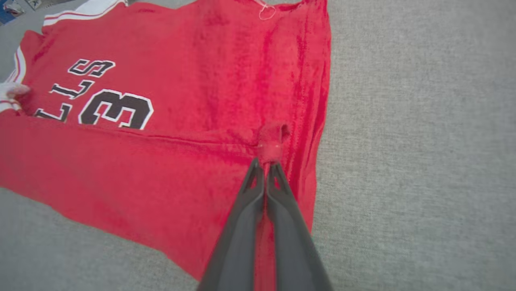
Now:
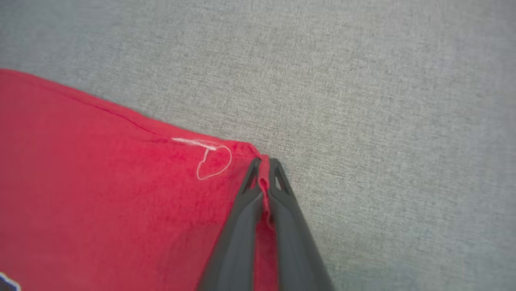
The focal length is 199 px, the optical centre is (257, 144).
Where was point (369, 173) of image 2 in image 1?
[377, 45]
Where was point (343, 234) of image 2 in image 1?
[368, 79]
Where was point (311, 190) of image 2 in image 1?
[338, 59]
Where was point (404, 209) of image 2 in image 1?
[409, 59]
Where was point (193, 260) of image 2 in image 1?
[263, 102]
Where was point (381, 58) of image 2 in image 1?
out of view
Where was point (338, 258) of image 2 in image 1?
[368, 93]
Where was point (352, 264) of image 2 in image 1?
[381, 95]
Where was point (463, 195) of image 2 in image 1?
[453, 47]
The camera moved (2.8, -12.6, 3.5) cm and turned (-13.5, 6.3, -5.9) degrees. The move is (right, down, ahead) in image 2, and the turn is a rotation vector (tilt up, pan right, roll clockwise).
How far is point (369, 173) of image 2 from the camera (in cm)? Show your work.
Same point in image 1: (377, 45)
Lens distortion: small
With the camera's turn undone = (377, 45) rotated by (13.5, -6.3, 5.9) degrees = (377, 1)
Parallax in y = 1 − 173 = -172 px
Pixels from centre = 1 − 144 = -143 px
Depth = (focal length × move down − pixels from centre × move ahead) ÷ parallax = (199 × (-12.6) − (-143) × 3.5) ÷ (-172) = (-2507.4 − (-500.5)) ÷ (-172) = -2006.9 ÷ (-172) = 11.7 cm
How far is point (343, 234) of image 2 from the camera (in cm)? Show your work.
Same point in image 1: (368, 79)
Lens distortion: small
With the camera's turn undone = (368, 79) rotated by (13.5, -6.3, 5.9) degrees = (359, 39)
Parallax in y = 39 − 234 = -195 px
Pixels from centre = 39 − 144 = -105 px
Depth = (focal length × move down − pixels from centre × move ahead) ÷ parallax = (199 × (-12.6) − (-105) × 3.5) ÷ (-195) = (-2507.4 − (-367.5)) ÷ (-195) = -2139.9 ÷ (-195) = 11.0 cm
